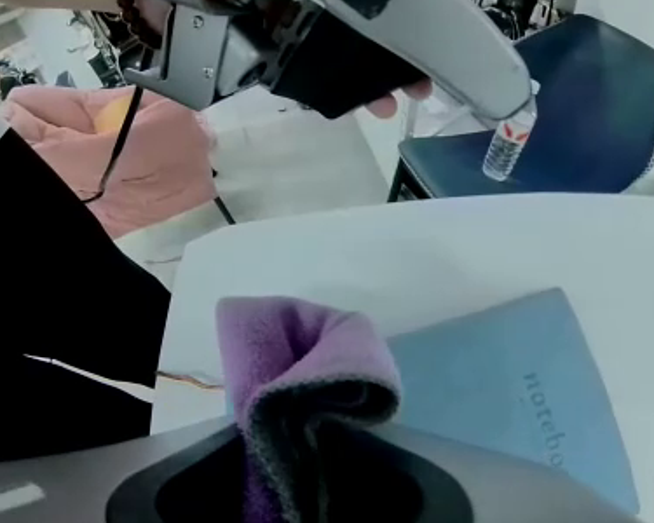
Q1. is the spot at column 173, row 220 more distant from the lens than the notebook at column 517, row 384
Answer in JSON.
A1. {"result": true}

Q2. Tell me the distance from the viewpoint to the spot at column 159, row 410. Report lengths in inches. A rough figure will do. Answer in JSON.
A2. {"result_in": 5}

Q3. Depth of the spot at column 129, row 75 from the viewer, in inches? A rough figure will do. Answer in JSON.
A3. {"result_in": 4}

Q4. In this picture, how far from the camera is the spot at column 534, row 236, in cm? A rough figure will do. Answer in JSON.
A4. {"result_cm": 18}

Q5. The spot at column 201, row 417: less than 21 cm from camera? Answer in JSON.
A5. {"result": true}

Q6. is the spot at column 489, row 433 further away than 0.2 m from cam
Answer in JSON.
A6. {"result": false}

